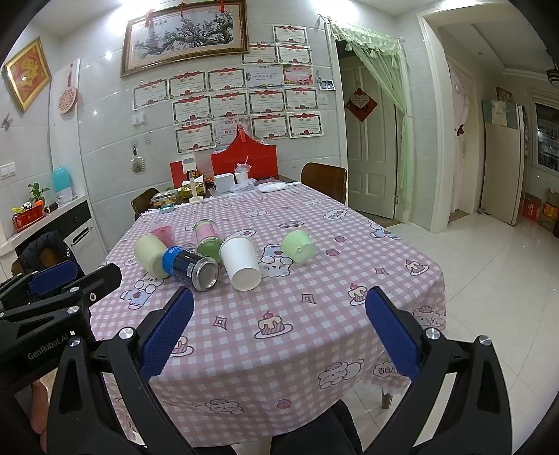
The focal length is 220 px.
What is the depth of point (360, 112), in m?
2.142
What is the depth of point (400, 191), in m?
2.146
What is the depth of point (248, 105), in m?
1.347
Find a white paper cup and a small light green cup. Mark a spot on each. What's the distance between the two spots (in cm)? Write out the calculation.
White paper cup: at (237, 251), depth ≈ 37.7 cm
Small light green cup: at (297, 245), depth ≈ 40.7 cm
Offset in the image plane ≈ 10.9 cm
Depth offset = 40.7 - 37.7 = 3.0 cm
Straight-line distance = √(offset in the image plane² + depth offset²) = √(10.9² + 3.0²) = 11.3 cm
